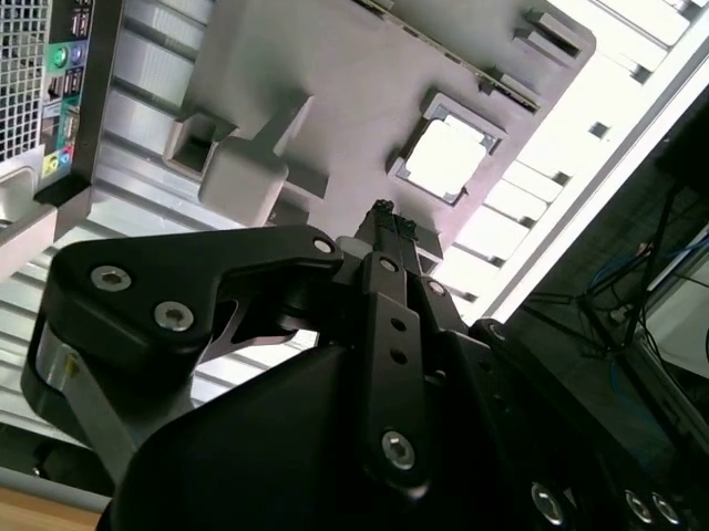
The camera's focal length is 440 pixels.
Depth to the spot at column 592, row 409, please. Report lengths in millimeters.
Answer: 1607 mm
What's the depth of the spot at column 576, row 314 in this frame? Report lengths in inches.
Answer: 53.0 in
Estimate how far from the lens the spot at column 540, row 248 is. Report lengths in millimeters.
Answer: 349 mm
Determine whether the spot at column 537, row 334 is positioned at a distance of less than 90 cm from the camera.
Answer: nope
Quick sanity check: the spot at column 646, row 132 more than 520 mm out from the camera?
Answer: nope
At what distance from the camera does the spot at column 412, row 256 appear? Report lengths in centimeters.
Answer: 14.2 cm
